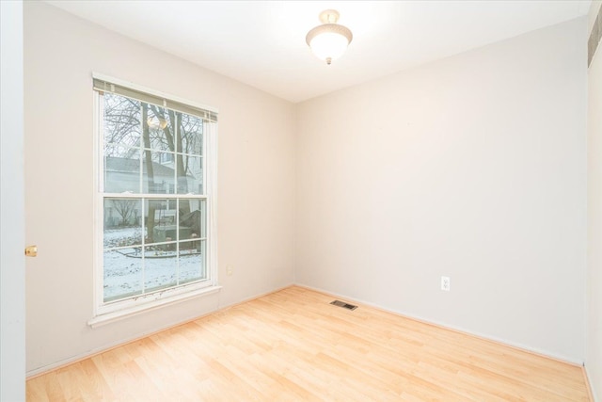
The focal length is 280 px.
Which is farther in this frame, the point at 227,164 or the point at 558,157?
the point at 227,164

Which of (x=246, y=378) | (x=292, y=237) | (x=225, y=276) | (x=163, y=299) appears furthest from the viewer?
(x=292, y=237)

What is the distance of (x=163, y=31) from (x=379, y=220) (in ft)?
9.18

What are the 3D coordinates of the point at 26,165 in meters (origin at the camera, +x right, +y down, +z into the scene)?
(-1.90, -0.25, 1.93)

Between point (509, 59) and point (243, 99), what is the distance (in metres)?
2.69

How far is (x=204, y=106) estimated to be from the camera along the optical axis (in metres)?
2.97

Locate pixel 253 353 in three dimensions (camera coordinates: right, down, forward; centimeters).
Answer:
(-38, 123, 225)

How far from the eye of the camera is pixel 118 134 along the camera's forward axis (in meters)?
2.42

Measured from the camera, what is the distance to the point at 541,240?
7.47 ft

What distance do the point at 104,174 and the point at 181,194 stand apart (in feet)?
2.25

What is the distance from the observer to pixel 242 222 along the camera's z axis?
339 cm

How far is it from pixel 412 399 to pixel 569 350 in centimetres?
143

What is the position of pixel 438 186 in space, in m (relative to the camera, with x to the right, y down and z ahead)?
(1.38, -0.14, 2.79)

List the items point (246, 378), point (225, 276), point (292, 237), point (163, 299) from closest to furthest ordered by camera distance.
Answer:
1. point (246, 378)
2. point (163, 299)
3. point (225, 276)
4. point (292, 237)

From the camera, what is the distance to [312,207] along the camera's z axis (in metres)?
3.89

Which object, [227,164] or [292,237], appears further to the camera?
[292,237]

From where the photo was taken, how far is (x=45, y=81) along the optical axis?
2.02m

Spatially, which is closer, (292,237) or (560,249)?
(560,249)

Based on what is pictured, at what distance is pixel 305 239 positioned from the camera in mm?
3990

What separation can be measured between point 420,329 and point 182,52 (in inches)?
139

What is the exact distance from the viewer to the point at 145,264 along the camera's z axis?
2607mm

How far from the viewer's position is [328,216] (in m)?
3.71

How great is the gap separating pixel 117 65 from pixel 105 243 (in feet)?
4.94
